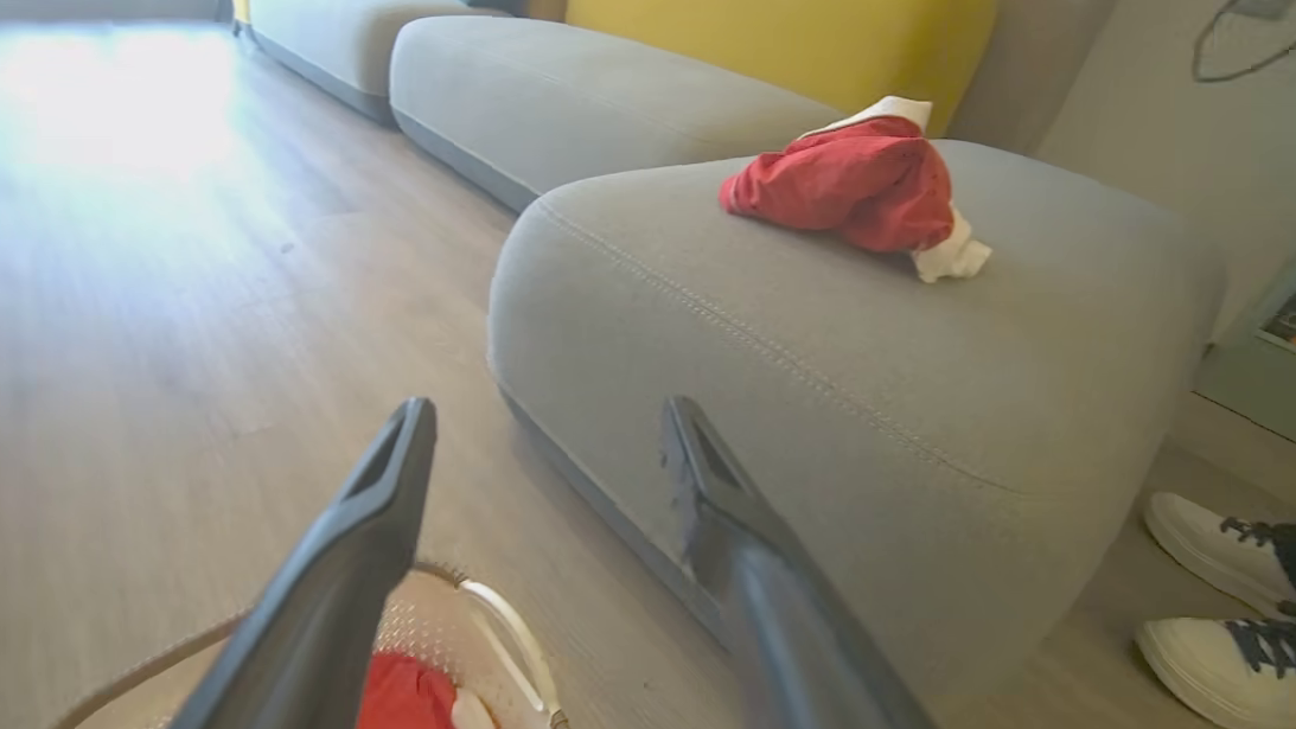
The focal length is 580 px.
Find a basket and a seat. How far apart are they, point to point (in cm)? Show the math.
Basket: pixel (509, 635), depth ≈ 40.8 cm
Seat: pixel (817, 387), depth ≈ 40.1 cm
Offset in the image plane ≈ 27.7 cm
Depth offset = 40.8 - 40.1 = 0.7 cm
Straight-line distance = √(offset in the image plane² + depth offset²) = √(27.7² + 0.7²) = 27.7 cm
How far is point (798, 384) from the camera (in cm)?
40.9
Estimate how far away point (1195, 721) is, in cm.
58.4
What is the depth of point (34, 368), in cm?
77.8
